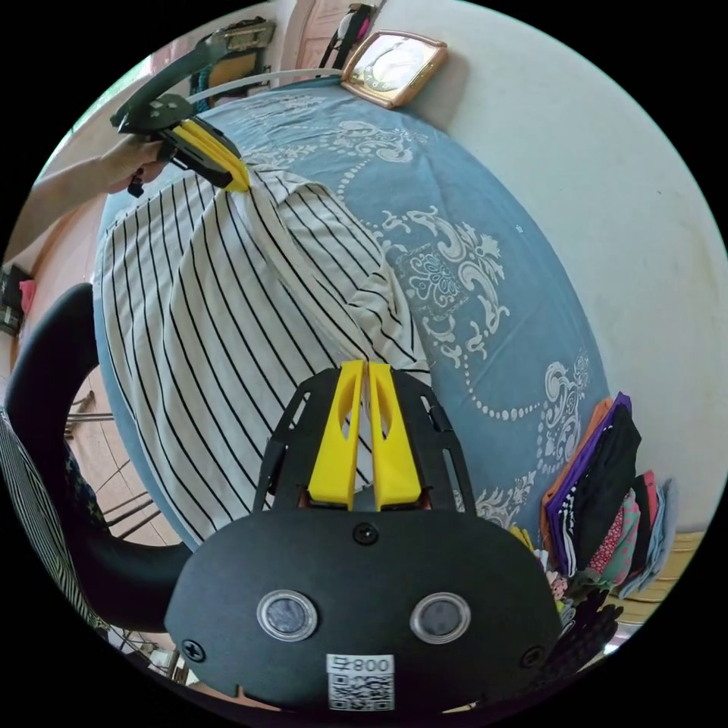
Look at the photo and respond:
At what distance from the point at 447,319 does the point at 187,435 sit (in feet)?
1.784

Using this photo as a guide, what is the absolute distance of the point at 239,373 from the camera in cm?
31.2

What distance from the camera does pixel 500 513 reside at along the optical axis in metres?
0.388

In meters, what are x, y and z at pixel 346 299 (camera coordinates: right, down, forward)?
(-0.037, -0.125, 0.363)

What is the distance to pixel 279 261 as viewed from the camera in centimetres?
34.2

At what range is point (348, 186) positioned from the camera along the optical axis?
420mm

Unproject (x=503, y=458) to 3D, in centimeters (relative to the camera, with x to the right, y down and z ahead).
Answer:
(32.0, 20.4, 41.0)

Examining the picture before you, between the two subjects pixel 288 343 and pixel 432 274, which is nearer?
pixel 288 343

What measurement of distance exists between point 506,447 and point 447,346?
28.4 cm

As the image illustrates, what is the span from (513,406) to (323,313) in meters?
0.474

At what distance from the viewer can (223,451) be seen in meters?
0.285

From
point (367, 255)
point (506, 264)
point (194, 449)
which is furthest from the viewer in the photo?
point (506, 264)

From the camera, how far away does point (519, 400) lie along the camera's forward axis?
0.443 meters

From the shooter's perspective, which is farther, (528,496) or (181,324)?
(528,496)

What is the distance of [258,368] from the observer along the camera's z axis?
31.9 cm

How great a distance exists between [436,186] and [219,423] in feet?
2.672

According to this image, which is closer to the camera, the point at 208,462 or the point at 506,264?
the point at 208,462

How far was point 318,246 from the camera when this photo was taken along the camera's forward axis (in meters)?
0.368

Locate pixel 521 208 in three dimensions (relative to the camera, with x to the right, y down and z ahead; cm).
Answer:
(63.4, -66.5, 57.3)

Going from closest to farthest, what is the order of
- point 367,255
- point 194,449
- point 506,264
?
1. point 194,449
2. point 367,255
3. point 506,264

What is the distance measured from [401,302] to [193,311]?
39.0 cm

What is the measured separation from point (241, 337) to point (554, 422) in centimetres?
81.3

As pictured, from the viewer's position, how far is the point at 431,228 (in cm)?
45.2
